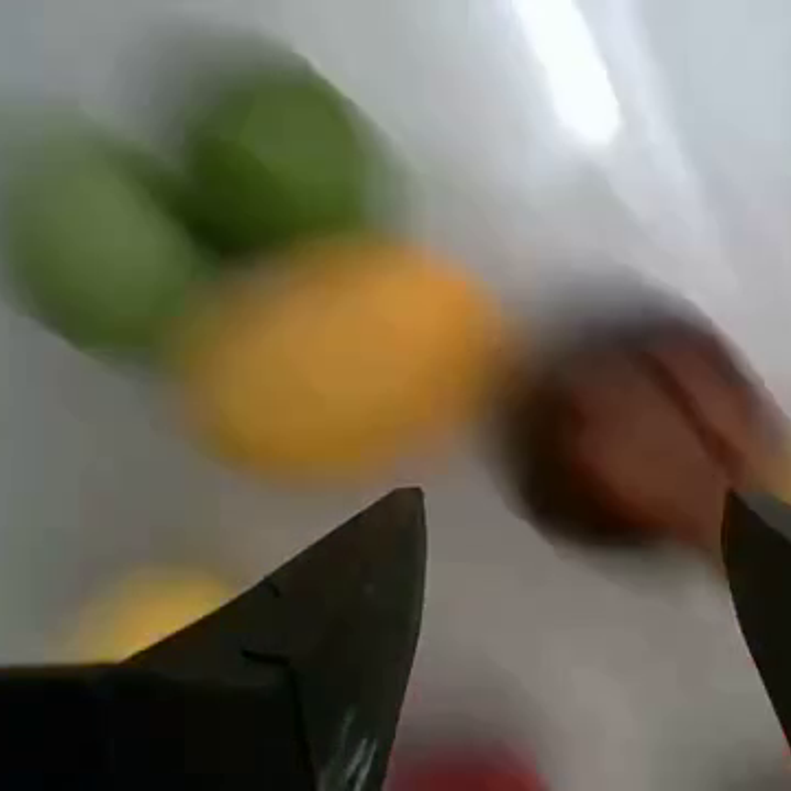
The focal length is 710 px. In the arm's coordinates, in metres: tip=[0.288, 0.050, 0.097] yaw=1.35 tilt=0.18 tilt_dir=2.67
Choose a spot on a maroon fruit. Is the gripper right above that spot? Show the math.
Maroon fruit: pixel (640, 425)
Where the gripper would land: (524, 395)
Offset right in the image ≈ 0.027 m
Offset up in the image ≈ -0.001 m
Image right, in the arm's axes = (cos(yaw), sin(yaw)) = (cos(1.35), sin(1.35)) = (0.219, 0.976)
Image up, in the arm's axes = (-sin(yaw), cos(yaw)) = (-0.976, 0.219)
Move = offset right × image right + offset up × image up = 0.027 × (0.219, 0.976) + (-0.001) × (-0.976, 0.219) = (0.007, 0.026) m
Target = tip + move = (0.288, 0.050) + (0.007, 0.026) = (0.295, 0.076) m
Distance to move = √(0.007² + 0.026²) = 0.027 m
Lined up (within 0.02 m)? 0.027 ≥ 0.02, so no
